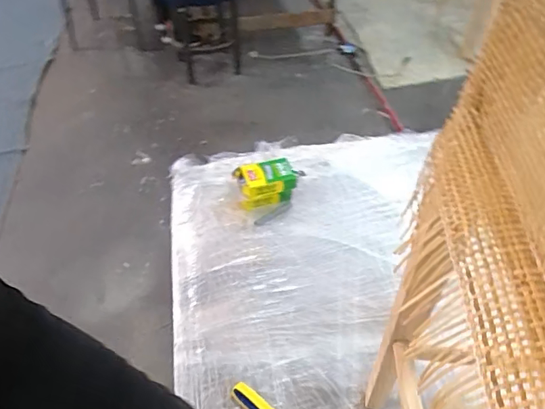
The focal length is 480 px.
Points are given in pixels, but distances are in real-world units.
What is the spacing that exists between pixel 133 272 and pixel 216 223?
3.548ft

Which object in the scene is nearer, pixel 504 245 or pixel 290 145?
pixel 504 245

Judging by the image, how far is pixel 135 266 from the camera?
2.034 meters

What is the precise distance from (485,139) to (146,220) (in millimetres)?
2023

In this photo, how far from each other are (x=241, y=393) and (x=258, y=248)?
334 millimetres

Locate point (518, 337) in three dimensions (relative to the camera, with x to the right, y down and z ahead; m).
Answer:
(0.123, 0.067, 0.240)

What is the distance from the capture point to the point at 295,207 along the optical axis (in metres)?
1.102

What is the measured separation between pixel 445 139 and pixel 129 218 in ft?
6.826

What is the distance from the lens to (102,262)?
210.4 cm

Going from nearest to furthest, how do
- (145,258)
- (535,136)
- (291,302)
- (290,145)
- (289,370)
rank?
(535,136) < (289,370) < (291,302) < (290,145) < (145,258)

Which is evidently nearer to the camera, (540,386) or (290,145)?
(540,386)

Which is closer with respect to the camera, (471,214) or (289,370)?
(471,214)

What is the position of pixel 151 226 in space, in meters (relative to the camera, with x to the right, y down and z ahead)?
(-0.541, 0.102, 2.157)

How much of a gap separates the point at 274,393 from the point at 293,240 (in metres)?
0.345

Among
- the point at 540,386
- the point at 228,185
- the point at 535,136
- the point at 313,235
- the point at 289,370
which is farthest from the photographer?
the point at 228,185

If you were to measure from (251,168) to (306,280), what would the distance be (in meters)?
0.300

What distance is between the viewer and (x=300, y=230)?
1055 mm

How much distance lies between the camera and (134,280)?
199.1cm

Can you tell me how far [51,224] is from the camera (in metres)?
2.321

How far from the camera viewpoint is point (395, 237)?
1022mm

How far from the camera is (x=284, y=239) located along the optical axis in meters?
1.036

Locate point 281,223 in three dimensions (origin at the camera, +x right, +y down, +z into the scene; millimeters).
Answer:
(20, 43, 1069)

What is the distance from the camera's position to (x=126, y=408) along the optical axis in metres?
0.467
